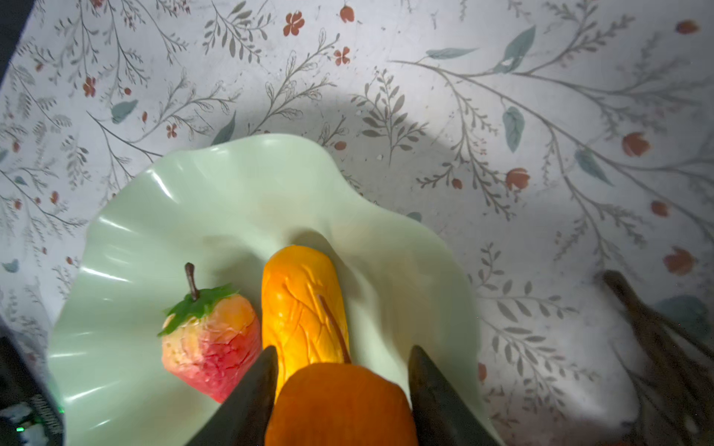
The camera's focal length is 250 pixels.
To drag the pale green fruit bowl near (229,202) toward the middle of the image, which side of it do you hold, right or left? right
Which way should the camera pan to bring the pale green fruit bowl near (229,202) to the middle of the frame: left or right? left
